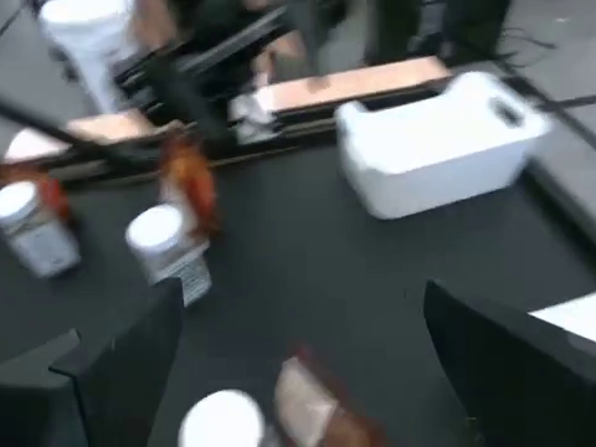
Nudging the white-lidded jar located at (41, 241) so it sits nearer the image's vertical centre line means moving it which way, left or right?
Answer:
Right
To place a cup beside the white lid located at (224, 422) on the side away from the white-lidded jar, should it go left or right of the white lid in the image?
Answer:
Right
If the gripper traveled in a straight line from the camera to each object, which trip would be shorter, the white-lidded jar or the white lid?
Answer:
The white lid
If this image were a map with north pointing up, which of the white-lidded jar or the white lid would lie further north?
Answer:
The white-lidded jar
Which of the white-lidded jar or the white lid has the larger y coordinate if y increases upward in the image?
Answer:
The white-lidded jar
